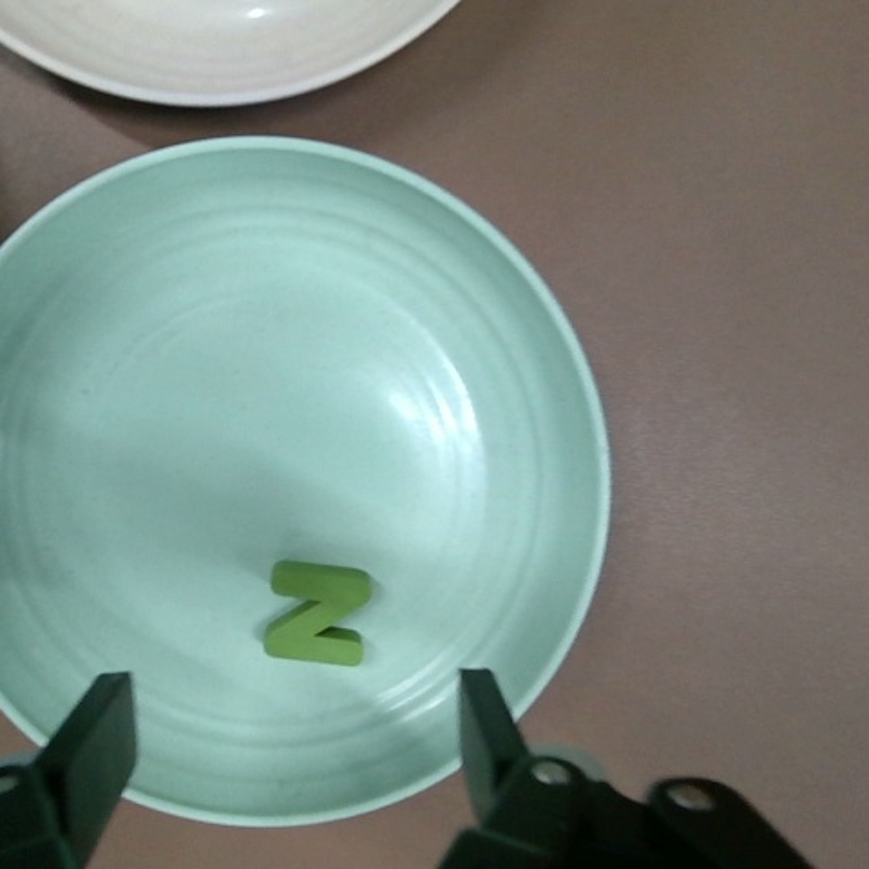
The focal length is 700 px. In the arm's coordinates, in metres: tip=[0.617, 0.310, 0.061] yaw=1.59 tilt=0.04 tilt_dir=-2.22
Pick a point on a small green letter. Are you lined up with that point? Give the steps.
Small green letter: at (305, 634)
Spot straight below the gripper: (310, 612)
Error right in the picture ≈ -0.002 m
Error up in the picture ≈ -0.007 m
Picture right, in the arm's axes = (cos(yaw), sin(yaw)) = (cos(1.59), sin(1.59)) = (-0.019, 1.000)
Picture up, in the arm's axes = (-sin(yaw), cos(yaw)) = (-1.000, -0.019)
Move = error right × picture right + error up × picture up = -0.002 × (-0.019, 1.000) + (-0.007) × (-1.000, -0.019) = (0.007, -0.002) m
Goal = tip + move = (0.617, 0.310) + (0.007, -0.002) = (0.624, 0.308) m
Distance to move = √(0.007² + (-0.002)²) = 0.007 m
Lined up (within 0.02 m)? 0.007 < 0.02, so yes
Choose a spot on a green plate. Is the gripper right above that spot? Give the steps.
Green plate: at (252, 353)
Spot straight below the gripper: (310, 612)
Error right in the picture ≈ -0.016 m
Error up in the picture ≈ 0.080 m
Picture right, in the arm's axes = (cos(yaw), sin(yaw)) = (cos(1.59), sin(1.59)) = (-0.019, 1.000)
Picture up, in the arm's axes = (-sin(yaw), cos(yaw)) = (-1.000, -0.019)
Move = error right × picture right + error up × picture up = -0.016 × (-0.019, 1.000) + 0.080 × (-1.000, -0.019) = (-0.080, -0.018) m
Goal = tip + move = (0.617, 0.310) + (-0.080, -0.018) = (0.537, 0.292) m
Distance to move = √((-0.080)² + (-0.018)²) = 0.082 m
Lined up (within 0.02 m)? 0.082 ≥ 0.02, so no
